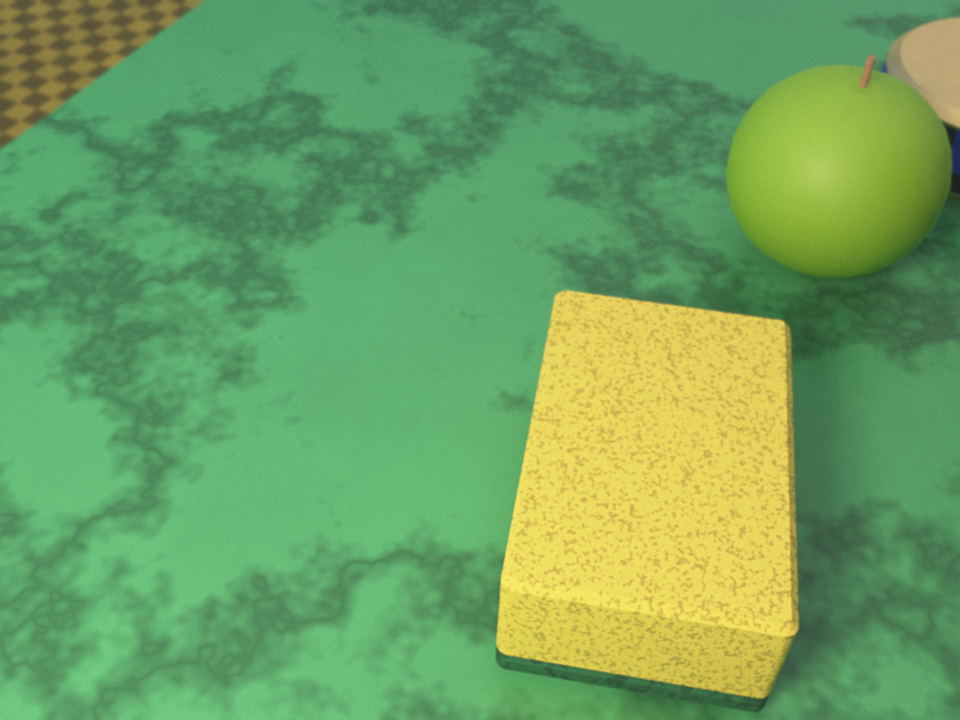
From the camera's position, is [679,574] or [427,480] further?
[427,480]

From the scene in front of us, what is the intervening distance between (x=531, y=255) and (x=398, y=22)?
16.6 cm

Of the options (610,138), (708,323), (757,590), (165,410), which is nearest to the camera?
(757,590)

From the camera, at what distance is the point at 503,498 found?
31.6 centimetres

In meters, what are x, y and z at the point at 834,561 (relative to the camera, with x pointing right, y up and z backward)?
(0.096, -0.055, -0.304)

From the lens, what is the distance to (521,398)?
34.3cm

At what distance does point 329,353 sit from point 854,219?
16.7cm

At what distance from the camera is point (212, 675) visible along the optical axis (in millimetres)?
275

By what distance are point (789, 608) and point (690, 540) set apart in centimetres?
2.7

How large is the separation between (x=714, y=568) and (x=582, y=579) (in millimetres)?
31

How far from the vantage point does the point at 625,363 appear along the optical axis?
0.301m

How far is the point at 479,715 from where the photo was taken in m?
0.270

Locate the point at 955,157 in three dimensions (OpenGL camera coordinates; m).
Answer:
(0.171, 0.073, -0.405)

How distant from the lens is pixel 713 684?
0.872 feet

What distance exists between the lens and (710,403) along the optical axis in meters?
0.292

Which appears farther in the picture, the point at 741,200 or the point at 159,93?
the point at 159,93

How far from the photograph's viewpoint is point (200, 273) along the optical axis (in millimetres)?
378
